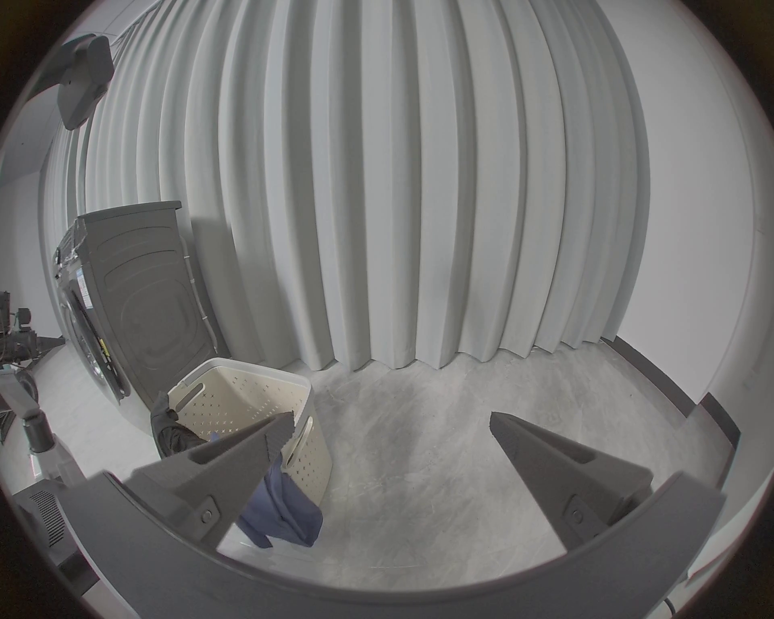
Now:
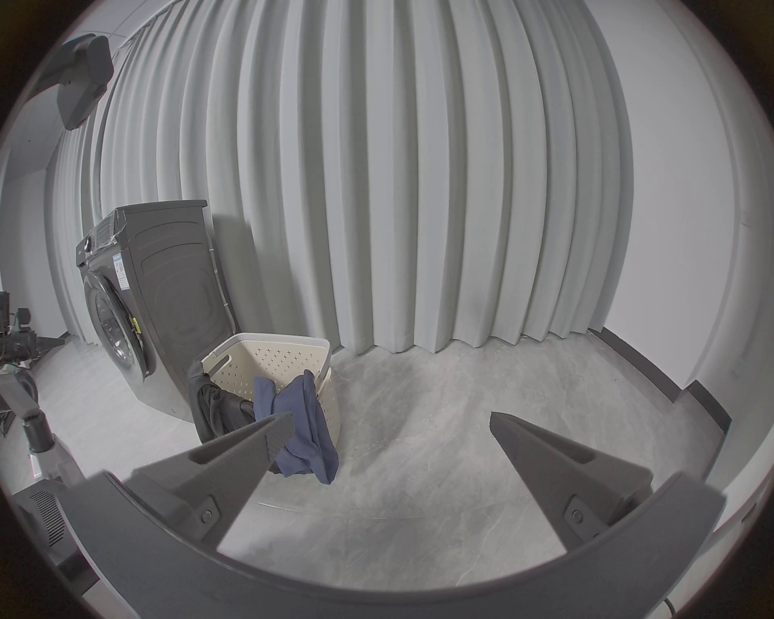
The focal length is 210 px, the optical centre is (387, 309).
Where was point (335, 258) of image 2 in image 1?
[325, 264]
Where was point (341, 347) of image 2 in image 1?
[335, 361]
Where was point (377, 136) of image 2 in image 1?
[373, 123]
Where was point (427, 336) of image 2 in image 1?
[431, 349]
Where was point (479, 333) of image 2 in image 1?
[488, 345]
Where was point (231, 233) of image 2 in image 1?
[211, 238]
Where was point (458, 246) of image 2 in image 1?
[467, 250]
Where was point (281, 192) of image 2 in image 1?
[264, 189]
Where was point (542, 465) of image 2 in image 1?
on the gripper
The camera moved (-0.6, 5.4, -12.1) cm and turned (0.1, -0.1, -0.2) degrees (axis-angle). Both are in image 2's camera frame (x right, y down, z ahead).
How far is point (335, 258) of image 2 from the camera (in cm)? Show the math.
In image 1: (325, 264)
Lens distortion: small
Without the rotation = (325, 264) rotated by (-0.1, 0.1, 0.2) degrees = (326, 264)
Disparity in x = 326 - 335 = -9 px, too small to triangulate
Depth: about 91.1 cm
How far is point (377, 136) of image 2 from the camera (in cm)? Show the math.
In image 1: (373, 123)
Lens distortion: too large to triangulate
Depth: about 69.6 cm
